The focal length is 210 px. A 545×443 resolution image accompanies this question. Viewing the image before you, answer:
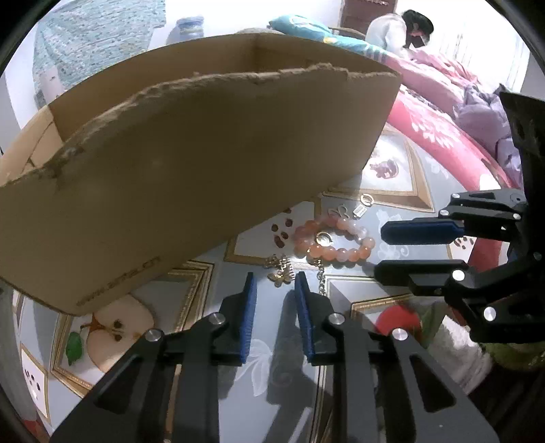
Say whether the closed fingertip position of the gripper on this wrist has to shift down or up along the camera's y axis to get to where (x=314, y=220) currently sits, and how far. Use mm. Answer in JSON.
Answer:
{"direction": "up", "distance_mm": 42}

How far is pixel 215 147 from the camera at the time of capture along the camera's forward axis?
0.080 meters

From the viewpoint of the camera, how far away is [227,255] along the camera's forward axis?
0.461ft

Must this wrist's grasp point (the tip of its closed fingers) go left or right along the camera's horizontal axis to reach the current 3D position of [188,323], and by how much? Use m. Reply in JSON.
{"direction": "left", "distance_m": 0.052}

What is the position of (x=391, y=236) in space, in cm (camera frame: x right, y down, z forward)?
(8.0, 0.5, 12.5)

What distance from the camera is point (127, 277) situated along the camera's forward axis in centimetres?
10.5

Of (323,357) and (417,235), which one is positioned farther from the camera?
(417,235)

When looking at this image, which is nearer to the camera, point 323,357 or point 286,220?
point 323,357

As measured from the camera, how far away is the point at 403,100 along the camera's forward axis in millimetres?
296

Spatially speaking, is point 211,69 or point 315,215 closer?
point 315,215

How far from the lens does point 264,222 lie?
0.518 feet

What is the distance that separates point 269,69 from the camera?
22.6cm

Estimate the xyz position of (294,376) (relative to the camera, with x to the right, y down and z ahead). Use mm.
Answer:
(13, 85, 100)

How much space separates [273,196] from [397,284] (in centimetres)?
9.6

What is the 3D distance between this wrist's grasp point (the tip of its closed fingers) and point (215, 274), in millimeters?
38

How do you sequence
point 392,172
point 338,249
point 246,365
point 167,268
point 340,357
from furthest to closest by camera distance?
point 392,172
point 338,249
point 167,268
point 246,365
point 340,357

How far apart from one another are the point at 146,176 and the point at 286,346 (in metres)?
0.114

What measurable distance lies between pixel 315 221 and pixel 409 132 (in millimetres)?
246

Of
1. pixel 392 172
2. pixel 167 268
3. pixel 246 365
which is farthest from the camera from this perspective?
pixel 392 172

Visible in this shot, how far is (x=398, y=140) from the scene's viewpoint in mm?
228

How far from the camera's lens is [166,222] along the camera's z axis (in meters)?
0.095

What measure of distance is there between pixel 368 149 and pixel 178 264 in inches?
7.25

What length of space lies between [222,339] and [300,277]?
58 mm

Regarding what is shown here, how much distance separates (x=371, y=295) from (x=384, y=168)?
0.491 ft

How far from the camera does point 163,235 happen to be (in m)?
0.100

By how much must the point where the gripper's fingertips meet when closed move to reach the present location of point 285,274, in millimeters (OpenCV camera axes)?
(8, -5, 5)

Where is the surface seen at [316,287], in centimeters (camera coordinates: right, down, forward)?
(2.9, 3.8, 13.2)
